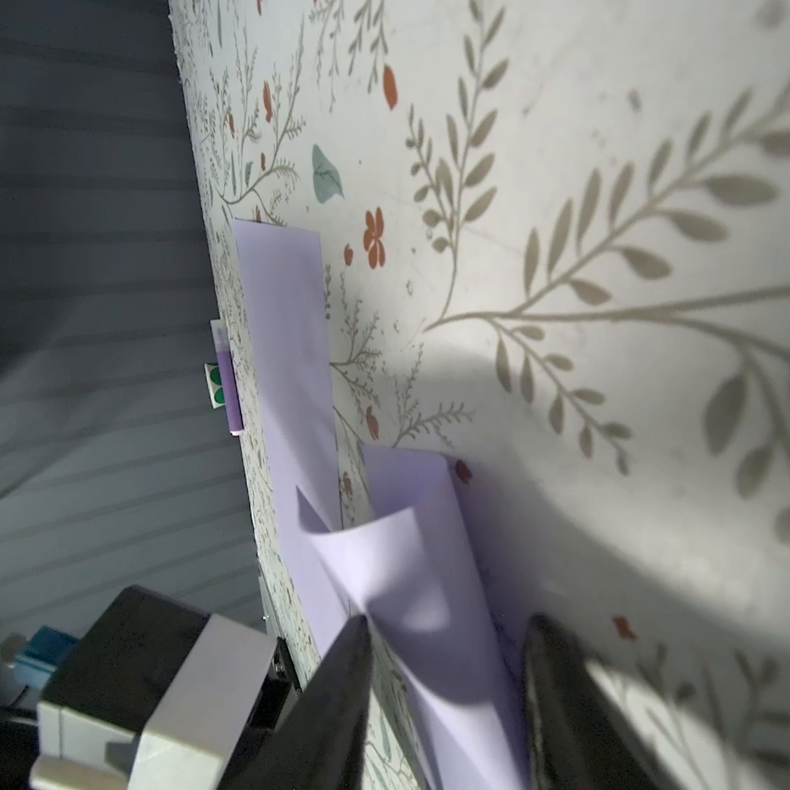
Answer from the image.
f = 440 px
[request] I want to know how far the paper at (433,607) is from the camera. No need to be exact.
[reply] 11 cm.
